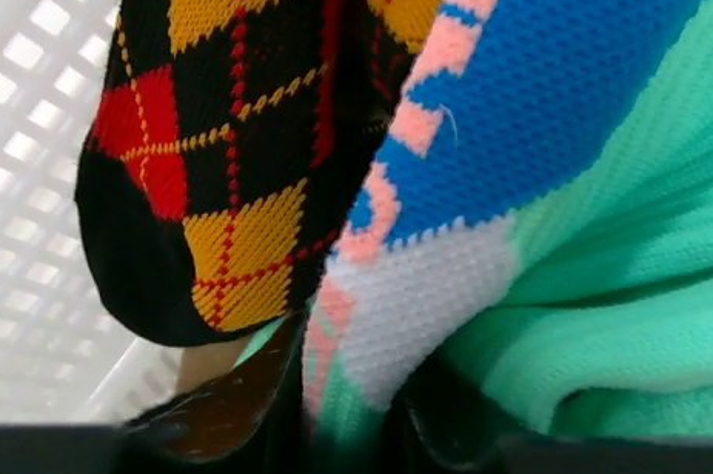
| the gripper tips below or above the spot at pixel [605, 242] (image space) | below |
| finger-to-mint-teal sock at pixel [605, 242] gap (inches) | 2.6 |
